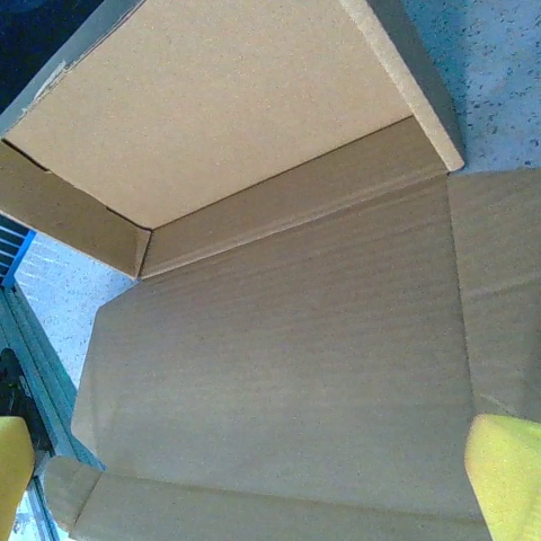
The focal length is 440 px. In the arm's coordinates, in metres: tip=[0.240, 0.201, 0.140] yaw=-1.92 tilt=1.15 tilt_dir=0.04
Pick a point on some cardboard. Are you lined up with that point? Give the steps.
Cardboard: at (214, 98)
Where the gripper would land if lowered vertically: (458, 485)
Gap right in the picture ≈ -0.060 m
Gap up in the picture ≈ 0.210 m
Picture right, in the arm's axes = (cos(yaw), sin(yaw)) = (cos(-1.92), sin(-1.92)) = (-0.342, -0.940)
Picture up, in the arm's axes = (-sin(yaw), cos(yaw)) = (0.940, -0.342)
Move = gap right × picture right + gap up × picture up = -0.060 × (-0.342, -0.940) + 0.210 × (0.940, -0.342) = (0.218, -0.015) m
Target = tip + move = (0.240, 0.201) + (0.218, -0.015) = (0.458, 0.186) m
Length of the move = √(0.218² + (-0.015)²) = 0.219 m
Lined up (within 0.02 m)? 0.219 ≥ 0.02, so no
